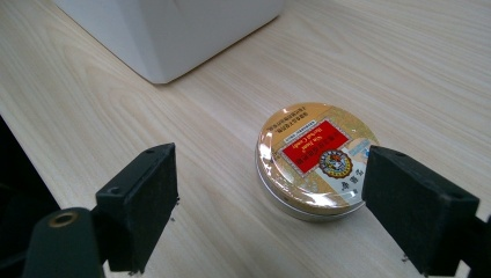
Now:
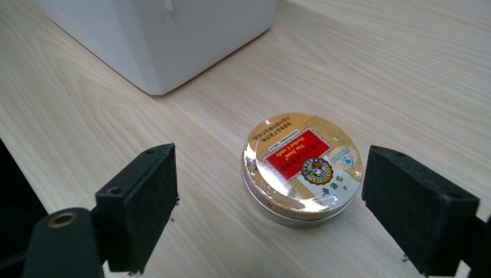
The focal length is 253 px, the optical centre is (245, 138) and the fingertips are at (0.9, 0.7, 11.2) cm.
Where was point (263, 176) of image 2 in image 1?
[279, 169]
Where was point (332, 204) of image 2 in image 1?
[352, 199]
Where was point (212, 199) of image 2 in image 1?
[225, 192]
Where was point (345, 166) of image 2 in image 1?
[365, 159]
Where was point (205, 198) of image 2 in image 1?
[217, 191]
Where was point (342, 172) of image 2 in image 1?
[362, 165]
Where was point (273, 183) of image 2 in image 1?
[290, 176]
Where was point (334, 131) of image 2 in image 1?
[352, 122]
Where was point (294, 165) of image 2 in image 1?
[311, 157]
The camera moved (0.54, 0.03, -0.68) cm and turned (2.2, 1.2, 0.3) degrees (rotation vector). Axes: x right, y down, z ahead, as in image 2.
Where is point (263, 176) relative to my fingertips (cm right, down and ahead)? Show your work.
Match in image 1: (279, 169)
Lens distortion: small
Without the rotation = (279, 169) rotated by (-2.2, -1.2, -0.3) degrees = (274, 179)
Parallax in x = 274 − 263 = 11 px
Pixels from centre = 274 − 245 = 29 px
Depth = (focal length × move right − pixels from centre × move ahead) ÷ parallax = (253 × 0.54 − 29 × (-0.68)) ÷ 11 = (136.62 − (-19.72)) ÷ 11 = 156.34 ÷ 11 = 14.2 cm
Right of the camera = (x − centre x) × depth ÷ focal length = (263 − 245) × 14.2 ÷ 253 = 1.0 cm
Down from the camera = (y − centre y) × depth ÷ focal length = (176 − 138) × 14.2 ÷ 253 = 2.1 cm
From the fingertips = (right, down, depth) − fingertips = (1.0, 2.1, 14.2) − (0.9, 0.7, 11.2) = (0.1, 1.4, 3.0) cm
Between the fingers? no
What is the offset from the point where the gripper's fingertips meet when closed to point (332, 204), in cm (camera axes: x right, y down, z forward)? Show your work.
Match in image 1: (352, 199)
Lens distortion: small
Without the rotation = (352, 199) rotated by (-2.2, -1.2, -0.3) degrees = (347, 208)
Parallax in x = 347 − 332 = 15 px
Pixels from centre = 347 − 245 = 102 px
Depth = (focal length × move right − pixels from centre × move ahead) ÷ parallax = (253 × 0.54 − 102 × (-0.68)) ÷ 15 = (136.62 − (-69.36)) ÷ 15 = 205.98 ÷ 15 = 13.7 cm
Right of the camera = (x − centre x) × depth ÷ focal length = (332 − 245) × 13.7 ÷ 253 = 4.7 cm
Down from the camera = (y − centre y) × depth ÷ focal length = (204 − 138) × 13.7 ÷ 253 = 3.6 cm
From the fingertips = (right, down, depth) − fingertips = (4.7, 3.6, 13.7) − (0.9, 0.7, 11.2) = (3.8, 2.9, 2.5) cm
Between the fingers? no
